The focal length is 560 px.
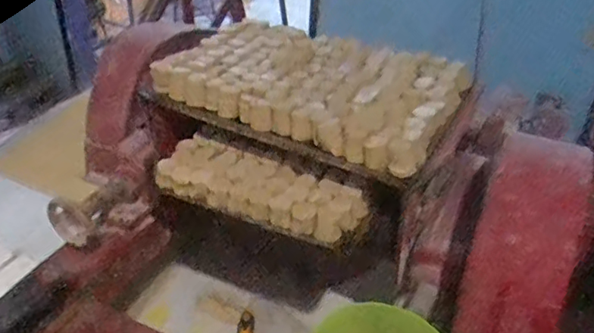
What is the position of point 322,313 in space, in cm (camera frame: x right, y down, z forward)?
(5.2, 30.2, 115.6)

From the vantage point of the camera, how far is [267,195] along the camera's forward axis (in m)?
0.796

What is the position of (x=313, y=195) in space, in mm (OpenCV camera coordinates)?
(23, 42, 807)

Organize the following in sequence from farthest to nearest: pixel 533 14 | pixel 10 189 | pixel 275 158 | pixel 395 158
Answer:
pixel 10 189
pixel 533 14
pixel 275 158
pixel 395 158

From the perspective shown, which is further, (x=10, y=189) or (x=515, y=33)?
(x=10, y=189)

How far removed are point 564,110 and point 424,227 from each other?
0.610 meters

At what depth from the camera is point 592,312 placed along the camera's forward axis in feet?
3.112

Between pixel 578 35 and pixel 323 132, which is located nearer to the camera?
pixel 323 132

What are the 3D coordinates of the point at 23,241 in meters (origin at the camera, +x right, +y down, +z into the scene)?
(-1.097, 0.300, 2.262)

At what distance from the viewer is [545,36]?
103.6 centimetres

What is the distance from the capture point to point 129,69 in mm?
1089

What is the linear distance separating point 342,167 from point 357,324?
0.758ft

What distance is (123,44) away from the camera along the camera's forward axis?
1.117 meters

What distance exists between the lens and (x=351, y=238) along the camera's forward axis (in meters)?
0.793

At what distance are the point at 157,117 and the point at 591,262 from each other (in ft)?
2.426

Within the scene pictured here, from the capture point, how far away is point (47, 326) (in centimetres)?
80.9

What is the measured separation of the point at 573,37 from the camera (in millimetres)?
953

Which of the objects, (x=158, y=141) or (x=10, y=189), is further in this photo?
(x=10, y=189)

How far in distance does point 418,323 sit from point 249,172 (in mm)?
360

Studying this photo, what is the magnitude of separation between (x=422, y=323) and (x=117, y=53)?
32.16 inches

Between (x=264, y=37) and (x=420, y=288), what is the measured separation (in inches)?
21.37

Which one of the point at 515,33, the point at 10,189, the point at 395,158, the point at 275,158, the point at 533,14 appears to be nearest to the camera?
the point at 395,158

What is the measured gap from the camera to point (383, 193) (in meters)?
0.784
